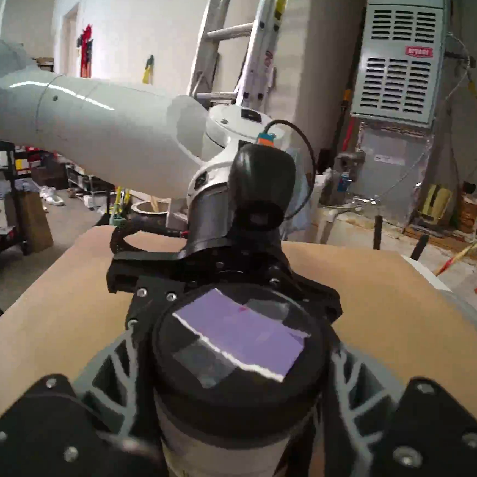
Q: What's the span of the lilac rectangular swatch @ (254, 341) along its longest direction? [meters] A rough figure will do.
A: 0.05
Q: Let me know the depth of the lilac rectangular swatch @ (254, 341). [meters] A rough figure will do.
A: 0.10
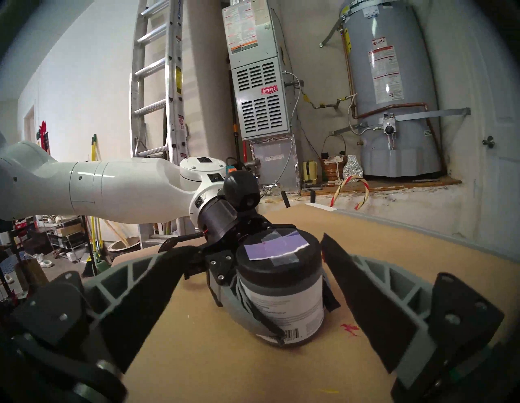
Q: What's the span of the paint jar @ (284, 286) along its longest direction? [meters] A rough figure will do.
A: 0.09
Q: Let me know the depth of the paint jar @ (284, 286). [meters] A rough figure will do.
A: 0.12
